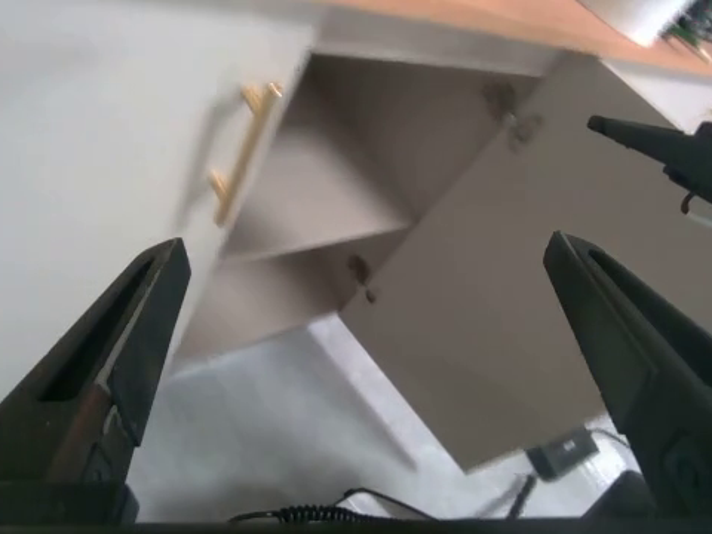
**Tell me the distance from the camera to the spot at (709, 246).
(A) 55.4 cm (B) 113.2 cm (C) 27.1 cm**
A

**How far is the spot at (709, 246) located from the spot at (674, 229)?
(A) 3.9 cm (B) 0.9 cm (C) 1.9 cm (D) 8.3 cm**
A

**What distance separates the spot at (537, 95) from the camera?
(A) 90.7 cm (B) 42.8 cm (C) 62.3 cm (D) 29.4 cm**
C

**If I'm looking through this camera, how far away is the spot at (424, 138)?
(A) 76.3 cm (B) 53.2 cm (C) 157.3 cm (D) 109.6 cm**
A

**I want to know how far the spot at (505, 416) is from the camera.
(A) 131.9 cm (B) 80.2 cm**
B

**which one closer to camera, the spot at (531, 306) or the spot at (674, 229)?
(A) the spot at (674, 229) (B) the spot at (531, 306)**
A

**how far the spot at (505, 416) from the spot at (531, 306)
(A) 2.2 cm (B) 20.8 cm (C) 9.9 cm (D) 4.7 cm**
B

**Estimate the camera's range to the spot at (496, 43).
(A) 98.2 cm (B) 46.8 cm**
B

